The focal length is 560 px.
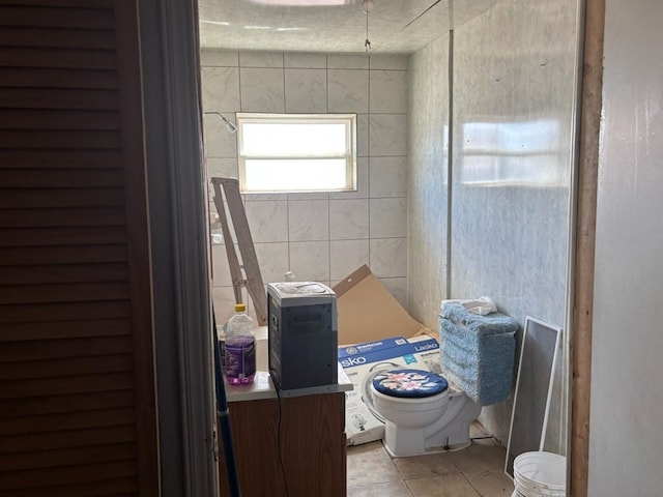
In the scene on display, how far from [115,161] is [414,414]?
2226mm

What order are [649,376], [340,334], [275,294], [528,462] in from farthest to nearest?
[340,334] > [528,462] > [275,294] > [649,376]

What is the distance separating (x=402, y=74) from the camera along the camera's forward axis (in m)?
4.25

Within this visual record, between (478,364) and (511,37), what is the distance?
5.22ft

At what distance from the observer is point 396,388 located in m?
2.78

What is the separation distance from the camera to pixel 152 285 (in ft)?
3.27

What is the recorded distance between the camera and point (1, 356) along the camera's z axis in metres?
0.91

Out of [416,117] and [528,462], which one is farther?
[416,117]

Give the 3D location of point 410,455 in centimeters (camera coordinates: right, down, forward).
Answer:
(41, 108, 290)

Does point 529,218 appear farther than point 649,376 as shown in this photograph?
Yes

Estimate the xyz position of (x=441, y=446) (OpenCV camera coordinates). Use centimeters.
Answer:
(59, 106, 296)

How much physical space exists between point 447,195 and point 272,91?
1.49m

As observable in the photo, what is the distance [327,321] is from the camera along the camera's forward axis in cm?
183

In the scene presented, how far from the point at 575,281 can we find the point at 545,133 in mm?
1116

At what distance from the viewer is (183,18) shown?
97cm

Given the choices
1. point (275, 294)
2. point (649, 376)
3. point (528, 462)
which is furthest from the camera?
point (528, 462)

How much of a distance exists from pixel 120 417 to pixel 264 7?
2.51 metres

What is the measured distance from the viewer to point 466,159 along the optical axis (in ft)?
10.8

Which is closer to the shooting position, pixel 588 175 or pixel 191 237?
pixel 191 237

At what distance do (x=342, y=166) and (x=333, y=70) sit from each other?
28.1 inches

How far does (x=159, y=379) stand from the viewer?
1.04 m

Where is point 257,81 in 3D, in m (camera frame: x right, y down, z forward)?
(-0.53, -1.21, 4.02)

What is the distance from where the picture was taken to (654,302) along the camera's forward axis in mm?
1173
